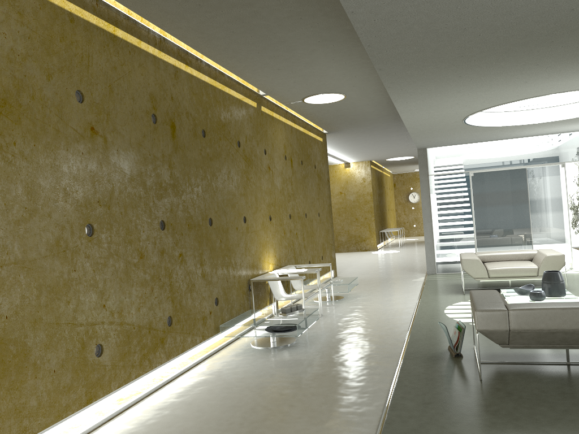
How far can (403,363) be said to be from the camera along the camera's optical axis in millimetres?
4641

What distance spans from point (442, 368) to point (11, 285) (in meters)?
3.45

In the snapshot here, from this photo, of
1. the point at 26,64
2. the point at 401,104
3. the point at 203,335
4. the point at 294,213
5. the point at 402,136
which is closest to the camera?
the point at 26,64

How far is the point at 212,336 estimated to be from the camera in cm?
553

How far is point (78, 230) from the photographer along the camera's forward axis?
3.63 meters

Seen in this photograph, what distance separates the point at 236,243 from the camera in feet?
20.6

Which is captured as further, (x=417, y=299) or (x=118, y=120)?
(x=417, y=299)

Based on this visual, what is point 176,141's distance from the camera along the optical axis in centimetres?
506

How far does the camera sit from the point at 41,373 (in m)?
3.20

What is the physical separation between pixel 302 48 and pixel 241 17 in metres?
1.13

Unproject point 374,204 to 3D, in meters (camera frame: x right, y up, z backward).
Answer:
(3.14, 0.47, -18.51)

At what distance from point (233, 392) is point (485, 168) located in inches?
317

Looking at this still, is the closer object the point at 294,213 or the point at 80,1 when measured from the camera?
the point at 80,1

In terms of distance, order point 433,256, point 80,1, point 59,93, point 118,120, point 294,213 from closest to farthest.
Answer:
point 59,93 → point 80,1 → point 118,120 → point 294,213 → point 433,256

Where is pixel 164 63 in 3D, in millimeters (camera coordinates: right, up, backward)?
(-1233, 1512, -4938)

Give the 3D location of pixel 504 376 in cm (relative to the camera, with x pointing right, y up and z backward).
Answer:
(175, -130, -409)

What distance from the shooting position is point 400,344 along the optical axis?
5.29 metres

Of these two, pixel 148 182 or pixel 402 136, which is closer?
pixel 148 182

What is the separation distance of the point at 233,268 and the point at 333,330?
1.45 m

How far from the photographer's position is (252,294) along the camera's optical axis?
21.5 feet

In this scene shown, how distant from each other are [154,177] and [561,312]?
3.59 metres

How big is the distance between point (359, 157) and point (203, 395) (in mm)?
13614

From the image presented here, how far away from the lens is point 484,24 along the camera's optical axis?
11.7 ft
